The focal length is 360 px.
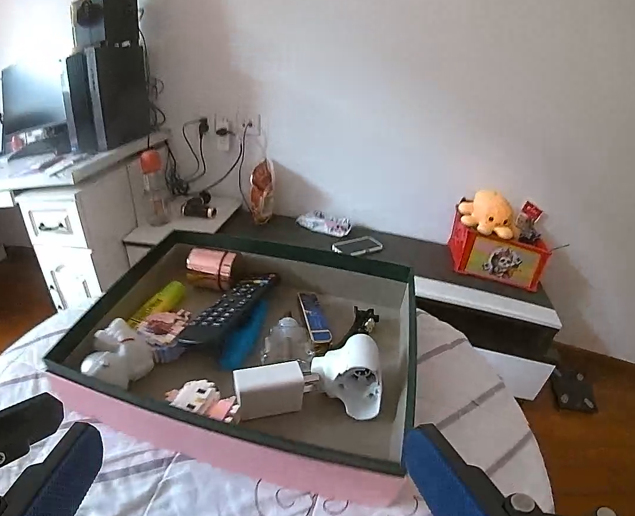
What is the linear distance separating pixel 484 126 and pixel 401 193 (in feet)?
1.314

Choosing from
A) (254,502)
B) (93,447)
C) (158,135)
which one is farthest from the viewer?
(158,135)

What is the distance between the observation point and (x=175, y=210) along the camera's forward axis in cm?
125.7

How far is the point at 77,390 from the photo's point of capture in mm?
215

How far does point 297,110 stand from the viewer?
1.194m

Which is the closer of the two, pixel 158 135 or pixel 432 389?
pixel 432 389

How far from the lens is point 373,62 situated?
107.7 centimetres

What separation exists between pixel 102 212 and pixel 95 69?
18.57 inches

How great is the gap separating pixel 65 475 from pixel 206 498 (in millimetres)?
168

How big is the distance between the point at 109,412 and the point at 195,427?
0.080 meters

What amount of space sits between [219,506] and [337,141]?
1189 mm

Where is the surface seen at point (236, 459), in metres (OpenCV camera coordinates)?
(-0.050, 0.130, 0.205)

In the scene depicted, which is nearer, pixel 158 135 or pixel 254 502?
pixel 254 502

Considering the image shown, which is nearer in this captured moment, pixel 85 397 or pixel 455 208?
pixel 85 397

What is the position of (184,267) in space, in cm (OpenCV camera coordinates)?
(-15.9, 0.9, 41.8)

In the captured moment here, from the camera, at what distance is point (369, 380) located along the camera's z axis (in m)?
0.274

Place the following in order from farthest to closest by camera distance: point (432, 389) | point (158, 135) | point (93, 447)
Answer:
point (158, 135), point (432, 389), point (93, 447)

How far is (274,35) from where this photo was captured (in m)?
1.073

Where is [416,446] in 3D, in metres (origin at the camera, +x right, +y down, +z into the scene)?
(0.034, 0.058, 0.103)

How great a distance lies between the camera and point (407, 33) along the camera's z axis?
100.8 cm

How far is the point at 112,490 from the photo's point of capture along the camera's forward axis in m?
0.182

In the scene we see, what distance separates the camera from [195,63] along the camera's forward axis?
1.148 metres

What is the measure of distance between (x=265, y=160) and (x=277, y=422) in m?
1.125
